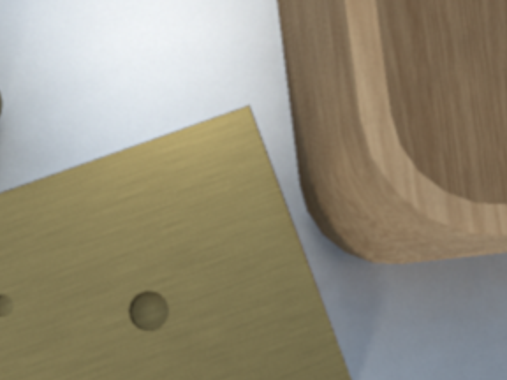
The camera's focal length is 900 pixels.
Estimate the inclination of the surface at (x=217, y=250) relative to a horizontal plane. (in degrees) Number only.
0
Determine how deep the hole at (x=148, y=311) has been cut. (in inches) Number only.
0.9
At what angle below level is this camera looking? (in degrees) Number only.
80
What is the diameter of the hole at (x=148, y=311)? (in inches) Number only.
0.6
